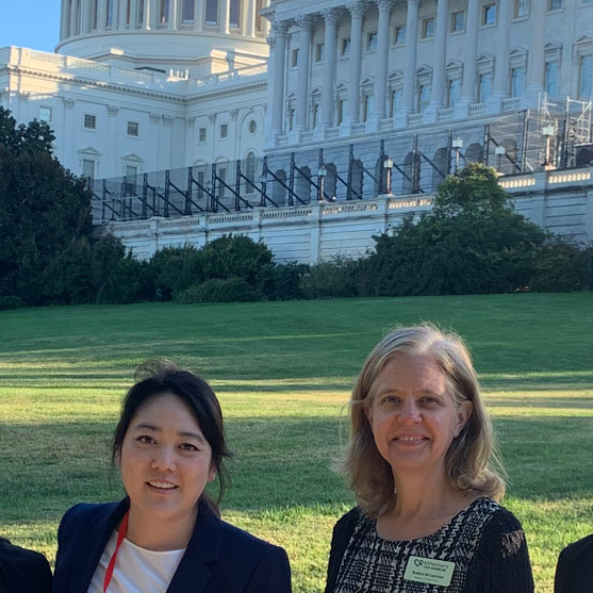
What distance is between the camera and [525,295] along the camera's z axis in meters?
37.6

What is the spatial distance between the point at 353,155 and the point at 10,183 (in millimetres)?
19044

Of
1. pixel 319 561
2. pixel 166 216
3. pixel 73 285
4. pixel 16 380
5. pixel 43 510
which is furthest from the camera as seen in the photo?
pixel 166 216

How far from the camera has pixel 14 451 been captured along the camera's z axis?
50.0ft

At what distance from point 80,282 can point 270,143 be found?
1027 inches

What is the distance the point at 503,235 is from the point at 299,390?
68.1 feet

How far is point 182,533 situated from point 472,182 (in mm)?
40295

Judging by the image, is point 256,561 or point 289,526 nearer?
point 256,561

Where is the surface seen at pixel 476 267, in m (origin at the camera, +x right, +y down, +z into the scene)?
(5.34, -0.85, 40.10)

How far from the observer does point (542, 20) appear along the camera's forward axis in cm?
6269

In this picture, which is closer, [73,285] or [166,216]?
[73,285]

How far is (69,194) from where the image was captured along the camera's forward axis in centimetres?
5667

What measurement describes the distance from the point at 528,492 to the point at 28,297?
42.4 m

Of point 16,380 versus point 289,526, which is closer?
point 289,526

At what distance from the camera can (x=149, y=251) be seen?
57.6 metres

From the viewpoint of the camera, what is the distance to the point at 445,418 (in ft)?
12.5

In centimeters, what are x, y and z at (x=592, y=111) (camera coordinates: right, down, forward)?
(1311, -819, 6030)

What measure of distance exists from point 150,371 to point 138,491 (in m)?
0.36

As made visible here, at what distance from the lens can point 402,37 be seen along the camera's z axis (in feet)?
232

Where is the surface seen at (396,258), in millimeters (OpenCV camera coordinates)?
(3081, -1174, 41619)

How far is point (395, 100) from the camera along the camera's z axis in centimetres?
7015

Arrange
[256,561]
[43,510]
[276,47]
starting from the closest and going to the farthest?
[256,561], [43,510], [276,47]

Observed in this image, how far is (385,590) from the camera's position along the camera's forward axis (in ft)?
11.8
